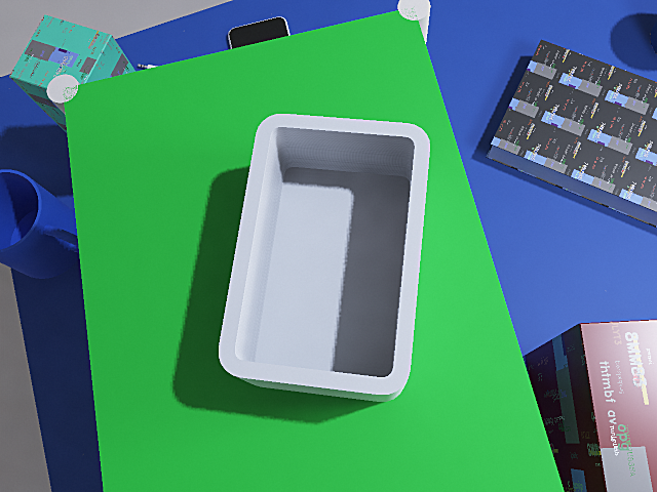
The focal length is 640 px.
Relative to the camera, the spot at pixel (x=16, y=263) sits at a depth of 654 millimeters.
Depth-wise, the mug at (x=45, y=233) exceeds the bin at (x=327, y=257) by 291 millimeters.
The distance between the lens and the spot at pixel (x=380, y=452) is 317 millimeters.
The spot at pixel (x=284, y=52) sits 388 millimeters from the camera.
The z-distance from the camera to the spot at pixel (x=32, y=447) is 1548 millimeters.
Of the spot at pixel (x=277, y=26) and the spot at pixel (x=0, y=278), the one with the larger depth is the spot at pixel (x=0, y=278).
